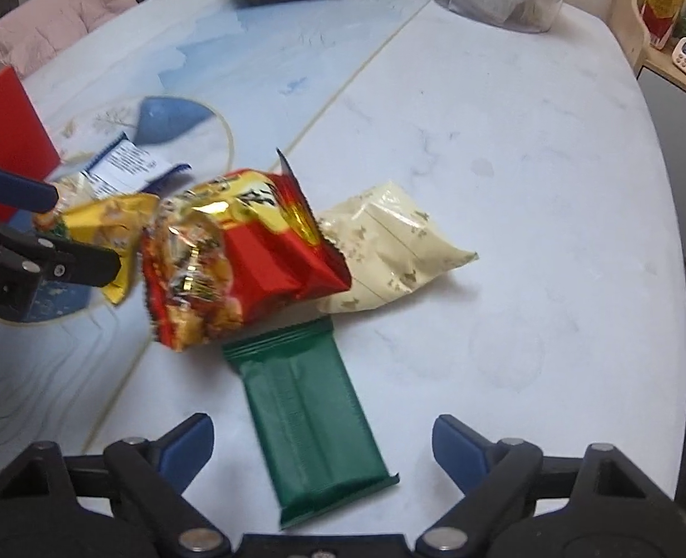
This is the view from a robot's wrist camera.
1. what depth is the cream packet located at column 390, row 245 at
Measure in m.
0.200
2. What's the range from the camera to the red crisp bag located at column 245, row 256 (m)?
0.172
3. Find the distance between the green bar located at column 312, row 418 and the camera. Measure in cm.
17.0
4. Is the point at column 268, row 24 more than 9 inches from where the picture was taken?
yes
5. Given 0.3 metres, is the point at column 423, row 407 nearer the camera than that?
yes
